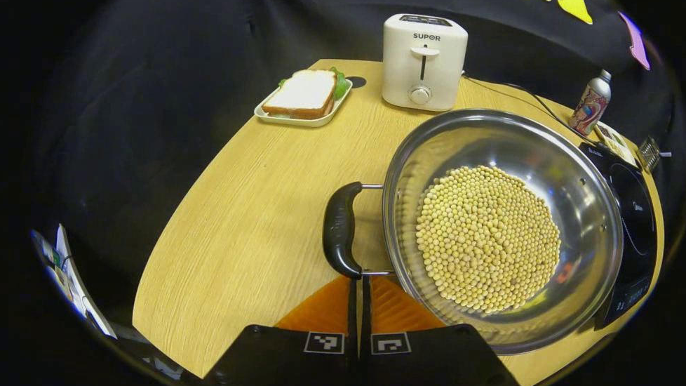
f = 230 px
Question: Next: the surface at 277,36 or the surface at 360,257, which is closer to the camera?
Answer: surface at 360,257

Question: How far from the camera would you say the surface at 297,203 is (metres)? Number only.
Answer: 0.227

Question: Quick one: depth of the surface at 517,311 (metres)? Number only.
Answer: 0.126

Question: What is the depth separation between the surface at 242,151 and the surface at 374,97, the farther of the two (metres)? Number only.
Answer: 0.052

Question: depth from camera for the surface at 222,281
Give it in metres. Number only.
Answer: 0.179

